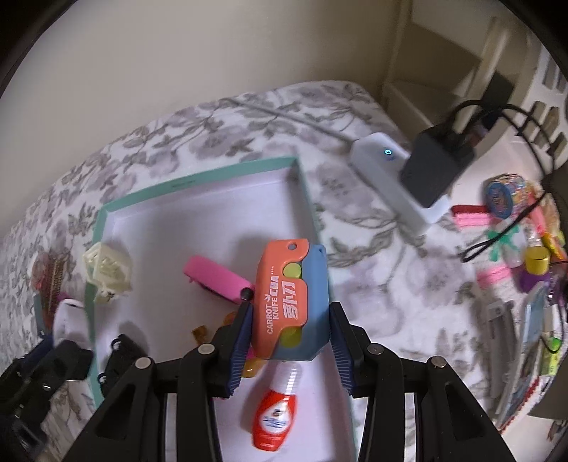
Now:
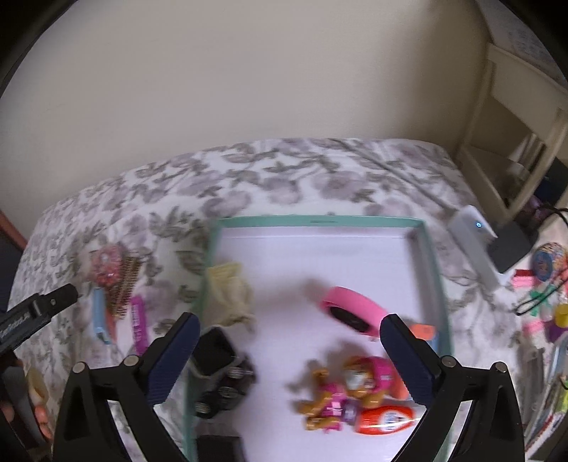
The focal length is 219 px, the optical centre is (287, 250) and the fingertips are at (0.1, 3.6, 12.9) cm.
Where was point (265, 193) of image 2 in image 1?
[148, 170]
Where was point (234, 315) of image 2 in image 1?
[102, 291]
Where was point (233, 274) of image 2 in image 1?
[96, 254]
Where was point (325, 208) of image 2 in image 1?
[197, 169]
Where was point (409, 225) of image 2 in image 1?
[283, 165]
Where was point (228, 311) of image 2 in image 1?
[98, 288]
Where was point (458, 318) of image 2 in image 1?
[363, 270]
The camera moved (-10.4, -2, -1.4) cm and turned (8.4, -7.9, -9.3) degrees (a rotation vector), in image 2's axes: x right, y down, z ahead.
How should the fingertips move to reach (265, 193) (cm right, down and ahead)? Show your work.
Match in image 1: (148, 170)
Lens distortion: too large to triangulate
Estimated depth ≈ 28.6 cm
Right of the camera ≈ -3.0 cm
Down from the camera ≈ -7.7 cm
Offset = (right, down, depth) - fingertips = (-3.0, -7.7, 28.6) - (0.1, 3.6, 12.9) = (-3.1, -11.3, 15.7) cm
If I closed now, would that point be between the fingertips? no
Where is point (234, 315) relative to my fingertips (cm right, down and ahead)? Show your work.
Match in image 1: (102, 291)
Lens distortion: too large to triangulate
Estimated depth ≈ 17.0 cm
Right of the camera ≈ -4.3 cm
Down from the camera ≈ 5.3 cm
Offset = (right, down, depth) - fingertips = (-4.3, 5.3, 17.0) - (0.1, 3.6, 12.9) = (-4.4, 1.7, 4.1) cm
If I closed now, would that point be between the fingertips? no
